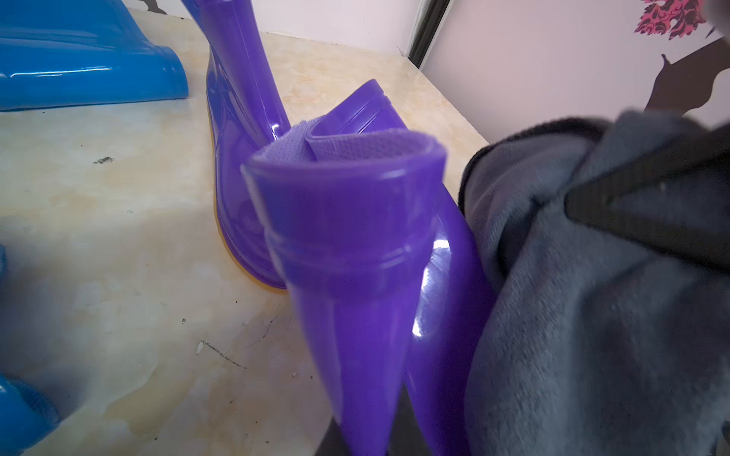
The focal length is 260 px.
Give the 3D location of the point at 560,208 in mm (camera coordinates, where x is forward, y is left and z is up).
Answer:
(114, -86, 4)

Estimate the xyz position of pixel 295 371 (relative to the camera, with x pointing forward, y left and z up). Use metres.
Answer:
(0.180, 0.051, -0.100)

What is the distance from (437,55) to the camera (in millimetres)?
679

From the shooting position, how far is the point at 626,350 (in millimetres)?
92

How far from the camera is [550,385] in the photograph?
100 mm

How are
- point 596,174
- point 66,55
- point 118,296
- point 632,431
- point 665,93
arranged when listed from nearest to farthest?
point 632,431
point 596,174
point 118,296
point 66,55
point 665,93

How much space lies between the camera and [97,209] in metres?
0.194

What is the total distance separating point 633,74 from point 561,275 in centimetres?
50.3

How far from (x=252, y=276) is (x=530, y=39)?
2.076ft

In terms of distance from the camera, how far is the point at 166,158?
241 mm

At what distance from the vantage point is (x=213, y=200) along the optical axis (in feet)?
0.764

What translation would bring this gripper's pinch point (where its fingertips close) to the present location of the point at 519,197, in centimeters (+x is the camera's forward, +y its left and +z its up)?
(2.5, -7.2, 6.0)

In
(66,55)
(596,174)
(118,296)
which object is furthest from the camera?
(66,55)

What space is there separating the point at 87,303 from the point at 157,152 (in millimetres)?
138

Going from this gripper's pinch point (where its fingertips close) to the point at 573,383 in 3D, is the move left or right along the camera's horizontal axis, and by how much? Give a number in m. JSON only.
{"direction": "right", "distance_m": 0.081}

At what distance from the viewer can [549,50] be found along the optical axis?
0.478 meters

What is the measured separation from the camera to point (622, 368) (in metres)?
0.093

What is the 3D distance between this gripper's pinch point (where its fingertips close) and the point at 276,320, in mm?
123

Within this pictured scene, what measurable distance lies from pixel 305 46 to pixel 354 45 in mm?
182

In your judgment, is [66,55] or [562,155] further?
[66,55]

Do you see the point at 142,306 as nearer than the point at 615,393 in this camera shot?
No

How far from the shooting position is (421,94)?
551mm

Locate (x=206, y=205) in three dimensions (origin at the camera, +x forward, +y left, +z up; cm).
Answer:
(22.8, 14.4, 1.2)

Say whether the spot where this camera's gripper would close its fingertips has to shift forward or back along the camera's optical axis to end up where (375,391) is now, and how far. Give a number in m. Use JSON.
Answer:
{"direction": "back", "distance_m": 0.031}

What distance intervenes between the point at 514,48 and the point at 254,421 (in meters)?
0.692

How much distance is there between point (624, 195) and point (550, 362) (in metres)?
0.073

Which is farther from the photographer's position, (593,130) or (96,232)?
(96,232)
